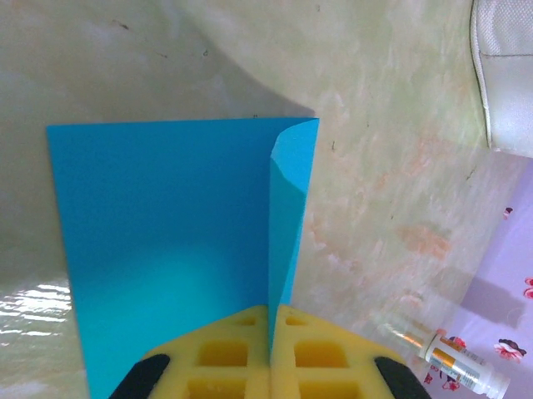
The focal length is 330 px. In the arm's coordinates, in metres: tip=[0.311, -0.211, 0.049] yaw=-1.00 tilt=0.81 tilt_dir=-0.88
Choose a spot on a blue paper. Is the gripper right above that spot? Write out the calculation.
Blue paper: pixel (172, 207)
Going straight down, the gripper lands at: (202, 255)
Gap right in the image ≈ -0.008 m
Gap up in the image ≈ 0.022 m
Image right, in the arm's axes = (cos(yaw), sin(yaw)) = (cos(-1.00), sin(-1.00)) = (0.540, -0.841)
Image up, in the arm's axes = (-sin(yaw), cos(yaw)) = (0.841, 0.540)
Move = gap right × image right + gap up × image up = -0.008 × (0.540, -0.841) + 0.022 × (0.841, 0.540) = (0.014, 0.019) m
Goal = tip + move = (0.311, -0.211) + (0.014, 0.019) = (0.325, -0.192) m
Distance to move = √(0.014² + 0.019²) = 0.024 m
Lined up (within 0.02 m)? 0.024 ≥ 0.02, so no
